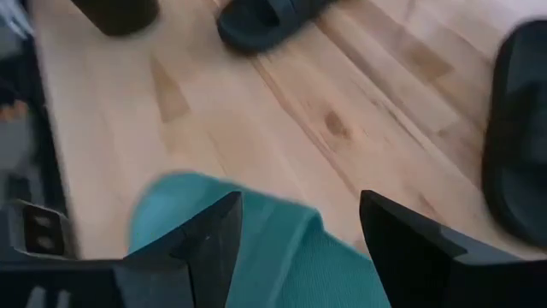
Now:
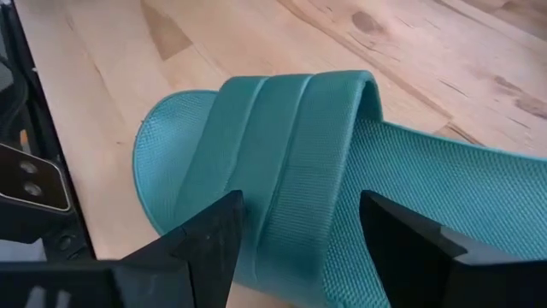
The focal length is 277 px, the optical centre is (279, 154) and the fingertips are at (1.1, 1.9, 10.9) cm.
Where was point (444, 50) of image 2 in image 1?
[388, 163]
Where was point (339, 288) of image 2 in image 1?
out of view
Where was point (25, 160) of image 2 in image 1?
[40, 213]
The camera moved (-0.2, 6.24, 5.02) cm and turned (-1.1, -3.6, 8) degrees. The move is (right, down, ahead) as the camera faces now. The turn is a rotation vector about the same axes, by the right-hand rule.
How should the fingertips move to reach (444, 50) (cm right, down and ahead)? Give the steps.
Match in image 1: (388, 163)
Lens distortion: small
Without the rotation = (388, 163) rotated by (1.1, 3.6, -8) degrees = (408, 141)
Disparity in y = 141 - 50 = 91 px
Pixels from centre = 141 - 154 = -13 px
Depth = (focal length * move down - pixels from centre * move ahead) / disparity = (277 * 6.24 - (-13) * 5.02) / 91 = (1728.48 - (-65.26)) / 91 = 1793.74 / 91 = 19.7 cm
Right of the camera = (x - centre x) * depth / focal length = (444 - 279) * 19.7 / 277 = 11.7 cm
Down from the camera = (y - centre y) * depth / focal length = (50 - 154) * 19.7 / 277 = -7.4 cm
Offset = (right, down, depth) - fingertips = (11.7, -7.4, 19.7) - (1.1, 1.9, 10.9) = (10.6, -9.3, 8.8) cm
If I closed now, would that point be between the fingertips? no
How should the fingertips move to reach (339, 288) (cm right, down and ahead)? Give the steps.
Match in image 1: out of view, so can't triangulate
Depth by eye ~ 11.2 cm
Right of the camera = (x - centre x) * depth / focal length = (339 - 279) * 11.2 / 277 = 2.4 cm
Down from the camera = (y - centre y) * depth / focal length = (288 - 154) * 11.2 / 277 = 5.4 cm
Offset = (right, down, depth) - fingertips = (2.4, 5.4, 11.2) - (1.1, 1.9, 10.9) = (1.3, 3.5, 0.3) cm
If I closed now, would that point be between the fingertips? no
